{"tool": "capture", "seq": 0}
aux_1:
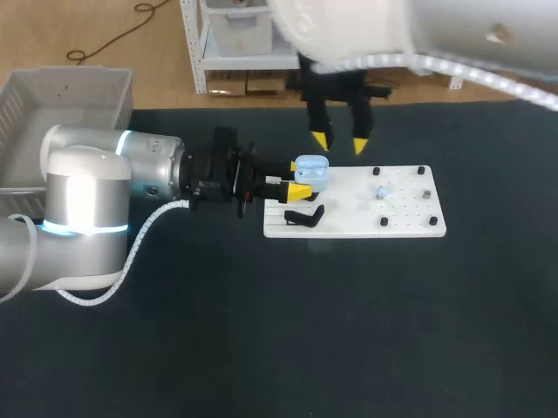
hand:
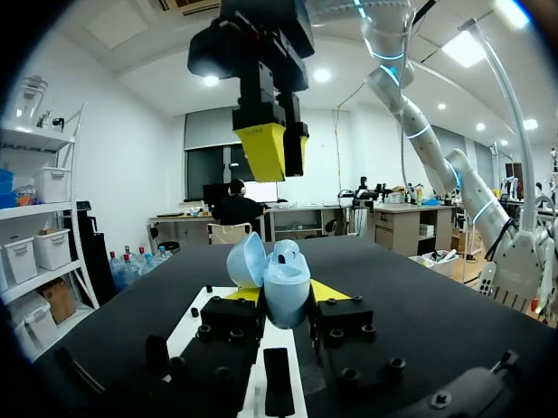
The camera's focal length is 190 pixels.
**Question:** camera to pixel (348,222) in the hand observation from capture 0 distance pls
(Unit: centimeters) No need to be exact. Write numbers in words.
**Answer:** Two hundred forty-nine centimetres.

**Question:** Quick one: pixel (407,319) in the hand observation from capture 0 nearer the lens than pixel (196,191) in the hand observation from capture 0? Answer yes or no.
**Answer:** Yes.

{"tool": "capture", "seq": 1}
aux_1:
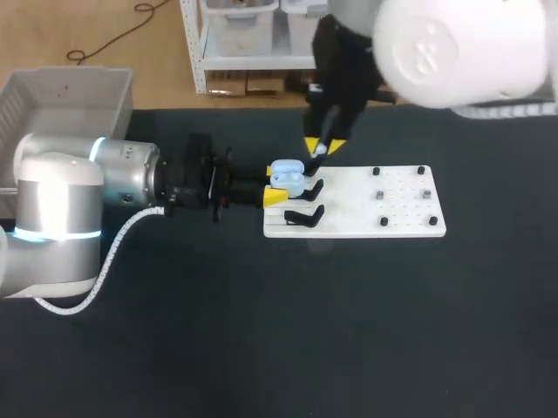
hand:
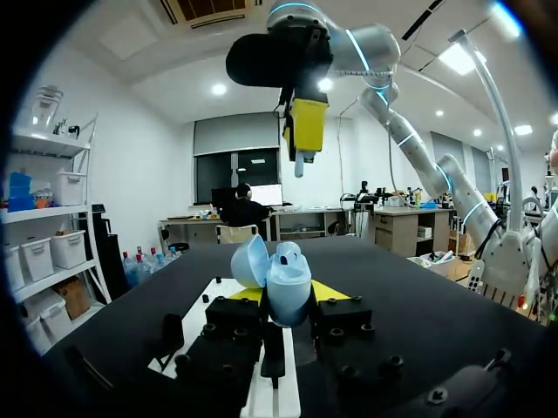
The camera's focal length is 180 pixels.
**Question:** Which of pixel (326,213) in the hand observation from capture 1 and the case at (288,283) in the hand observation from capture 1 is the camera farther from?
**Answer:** Pixel (326,213) in the hand observation from capture 1.

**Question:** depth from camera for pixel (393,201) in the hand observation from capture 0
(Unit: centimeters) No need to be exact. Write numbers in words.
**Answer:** Two hundred thirty centimetres.

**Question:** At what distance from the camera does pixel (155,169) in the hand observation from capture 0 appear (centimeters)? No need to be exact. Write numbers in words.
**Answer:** Two hundred thirty-nine centimetres.

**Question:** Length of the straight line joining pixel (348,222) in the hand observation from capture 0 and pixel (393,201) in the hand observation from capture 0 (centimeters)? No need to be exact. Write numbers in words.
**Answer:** Seventy-three centimetres.

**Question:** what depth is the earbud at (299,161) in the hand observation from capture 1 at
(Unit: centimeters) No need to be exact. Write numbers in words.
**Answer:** Thirteen centimetres.

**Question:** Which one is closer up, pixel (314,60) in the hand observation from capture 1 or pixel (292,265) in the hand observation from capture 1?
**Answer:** Pixel (292,265) in the hand observation from capture 1.

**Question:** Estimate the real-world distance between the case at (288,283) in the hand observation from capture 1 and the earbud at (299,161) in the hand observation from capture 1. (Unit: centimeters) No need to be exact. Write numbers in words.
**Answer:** Nine centimetres.

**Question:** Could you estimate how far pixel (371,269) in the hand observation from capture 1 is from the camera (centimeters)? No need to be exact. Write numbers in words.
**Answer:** Thirty-eight centimetres.

